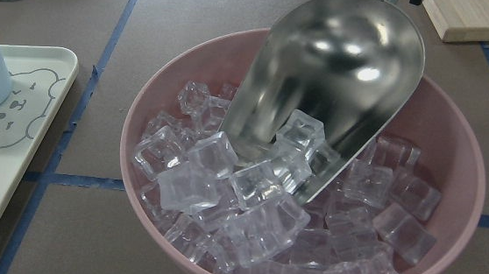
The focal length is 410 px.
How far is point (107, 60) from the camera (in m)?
0.437
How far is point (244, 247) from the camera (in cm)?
22.5
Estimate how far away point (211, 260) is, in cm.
21.9
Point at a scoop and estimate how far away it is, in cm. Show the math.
Position in the image: (341, 60)
Edge pixels: (300, 6), (401, 107)
Apparent size = sqrt((401 - 300)**2 + (107 - 6)**2) = 143 px
Actual size ~ 8.9 cm
Distance = focal length * actual size / apparent size = 410 * 8.9 / 143 = 25.5 cm
